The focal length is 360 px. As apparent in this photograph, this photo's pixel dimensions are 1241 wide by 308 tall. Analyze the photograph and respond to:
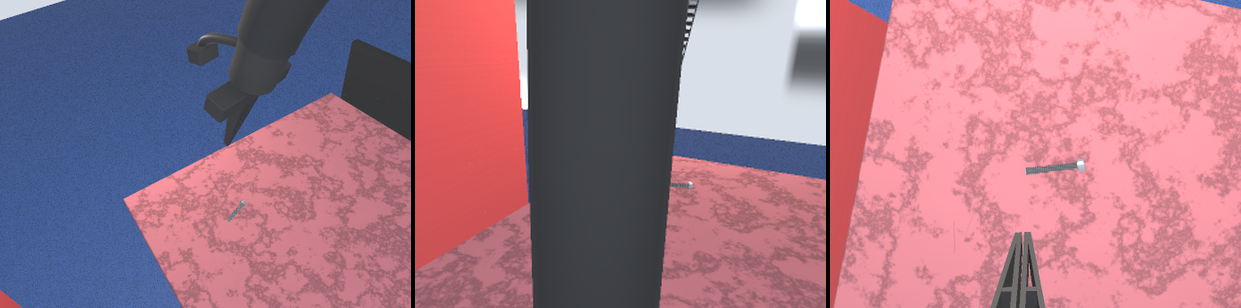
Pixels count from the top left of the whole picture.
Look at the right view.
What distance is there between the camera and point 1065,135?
13.42 inches

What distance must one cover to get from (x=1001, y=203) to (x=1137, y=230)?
13.5 cm

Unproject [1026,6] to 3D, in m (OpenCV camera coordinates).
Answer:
(-0.008, -0.139, 0.331)

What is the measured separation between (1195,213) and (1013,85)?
8.39 inches

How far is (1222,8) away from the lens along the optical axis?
1.048 feet

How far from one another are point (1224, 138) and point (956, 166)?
10.13 inches

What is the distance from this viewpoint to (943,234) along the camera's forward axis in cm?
35.9

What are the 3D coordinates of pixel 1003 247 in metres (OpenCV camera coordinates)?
(-0.031, 0.092, 0.356)

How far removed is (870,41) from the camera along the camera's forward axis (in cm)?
88.9

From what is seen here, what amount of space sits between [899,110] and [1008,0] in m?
0.15

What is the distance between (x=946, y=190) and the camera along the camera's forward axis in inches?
13.94

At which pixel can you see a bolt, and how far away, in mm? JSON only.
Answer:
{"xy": [1057, 168], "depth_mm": 336}

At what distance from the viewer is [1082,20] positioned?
32.9 centimetres

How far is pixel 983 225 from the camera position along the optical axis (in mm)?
355

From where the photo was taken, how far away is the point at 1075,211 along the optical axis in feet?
1.14
